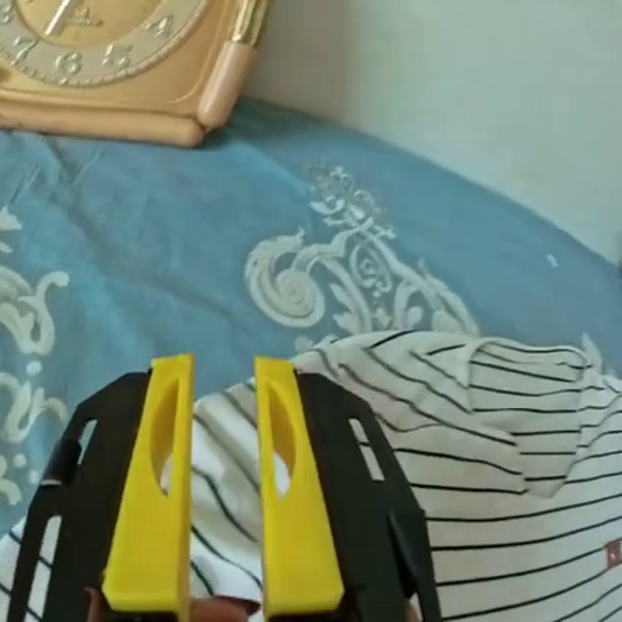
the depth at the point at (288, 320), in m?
0.378 metres
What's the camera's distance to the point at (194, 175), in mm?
459 millimetres
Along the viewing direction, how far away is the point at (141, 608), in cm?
4.9 centimetres
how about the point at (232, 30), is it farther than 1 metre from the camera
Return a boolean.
false
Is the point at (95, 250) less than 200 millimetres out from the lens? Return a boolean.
false
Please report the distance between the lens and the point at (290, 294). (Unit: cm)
39.9 centimetres
